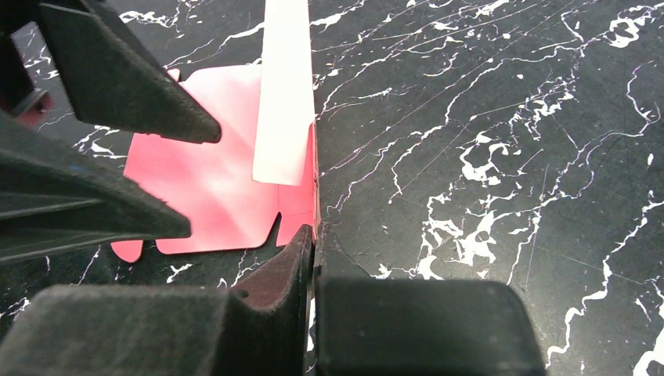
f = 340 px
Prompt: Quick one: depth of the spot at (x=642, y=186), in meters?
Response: approximately 0.213 m

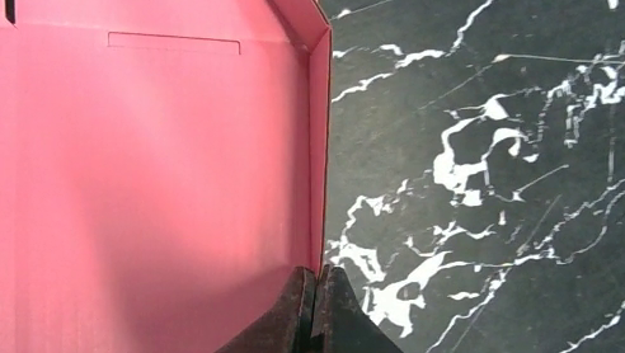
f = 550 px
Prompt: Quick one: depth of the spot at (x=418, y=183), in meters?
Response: approximately 0.192 m

